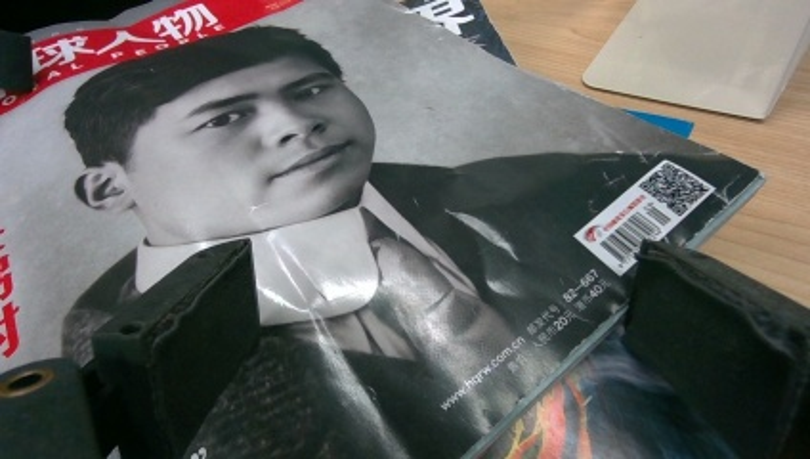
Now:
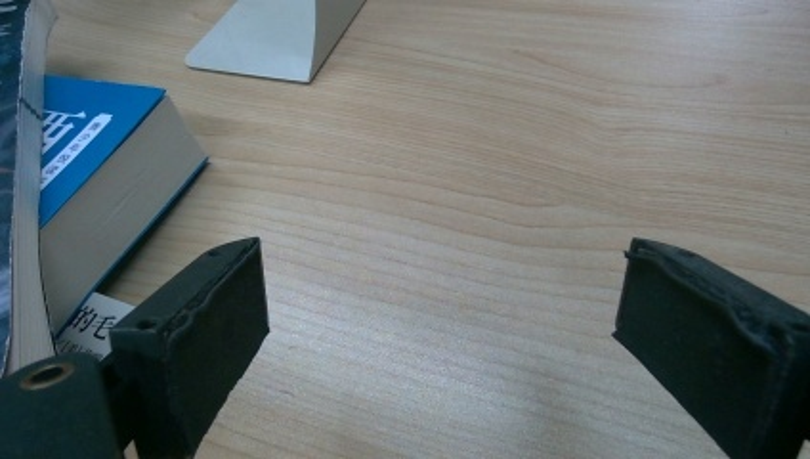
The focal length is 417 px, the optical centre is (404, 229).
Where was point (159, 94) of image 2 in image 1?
[689, 128]
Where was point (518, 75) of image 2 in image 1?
out of view
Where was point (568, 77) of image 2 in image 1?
out of view
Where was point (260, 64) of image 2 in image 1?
[683, 92]
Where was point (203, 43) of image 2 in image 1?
[598, 62]
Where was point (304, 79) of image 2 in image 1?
[754, 115]
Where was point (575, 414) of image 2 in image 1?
out of view
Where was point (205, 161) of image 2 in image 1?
hidden
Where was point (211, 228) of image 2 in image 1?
hidden
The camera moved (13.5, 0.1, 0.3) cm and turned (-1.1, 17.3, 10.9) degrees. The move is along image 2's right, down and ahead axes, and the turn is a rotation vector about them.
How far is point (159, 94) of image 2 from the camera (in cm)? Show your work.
In image 1: (689, 128)
Lens distortion: small
Corrected for the turn = (689, 128) rotated by (1.1, -17.3, -10.9) degrees = (513, 99)
Parallax in x = 513 − 159 = 354 px
Pixels from centre = 513 − 404 = 109 px
Depth = (focal length × move right − pixels from centre × move ahead) ÷ parallax = (417 × 13.5 − 109 × 0.3) ÷ 354 = (5629.5 − 32.7) ÷ 354 = 5596.8 ÷ 354 = 15.8 cm
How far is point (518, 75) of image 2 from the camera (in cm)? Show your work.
In image 1: out of view, so can't triangulate
Depth ≈ 20.5 cm
